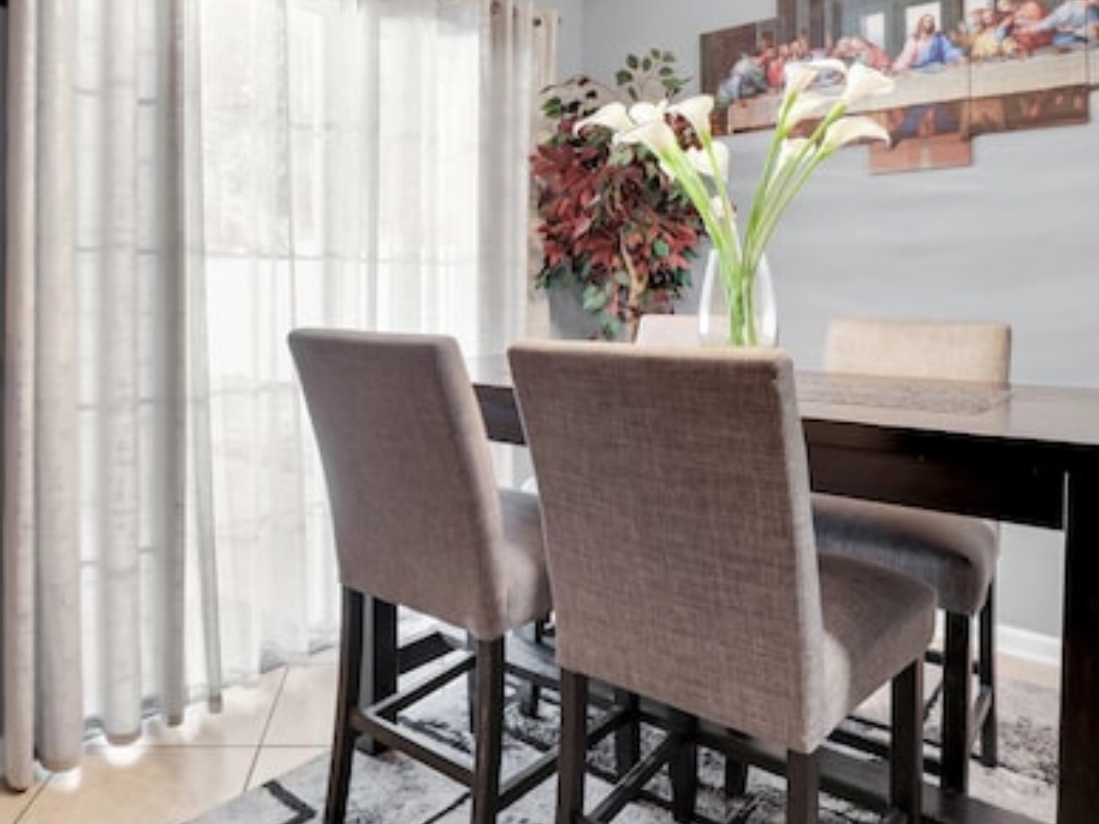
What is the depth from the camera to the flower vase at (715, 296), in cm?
178.1
